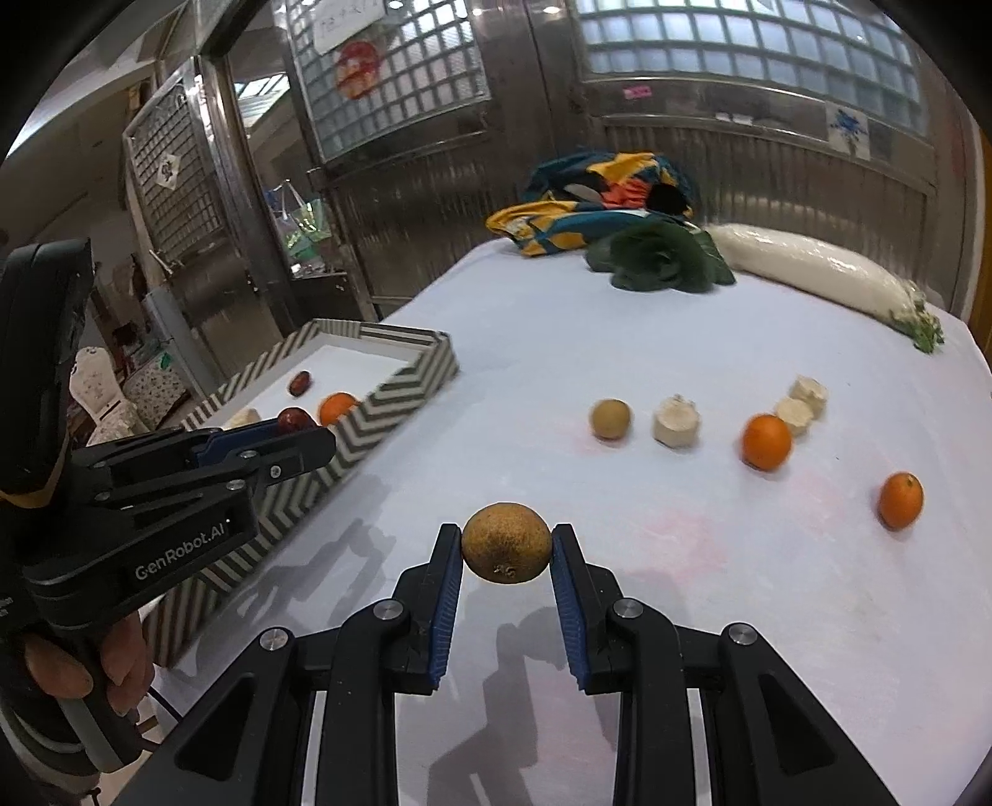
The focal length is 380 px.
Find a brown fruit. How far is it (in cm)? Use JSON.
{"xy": [504, 541], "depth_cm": 10.7}
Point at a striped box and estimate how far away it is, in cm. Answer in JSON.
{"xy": [191, 602], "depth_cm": 15.8}
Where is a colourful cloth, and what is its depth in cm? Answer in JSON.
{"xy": [590, 186], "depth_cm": 51.7}
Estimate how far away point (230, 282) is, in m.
1.512
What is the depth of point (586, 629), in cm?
7.3
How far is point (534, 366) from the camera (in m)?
0.299
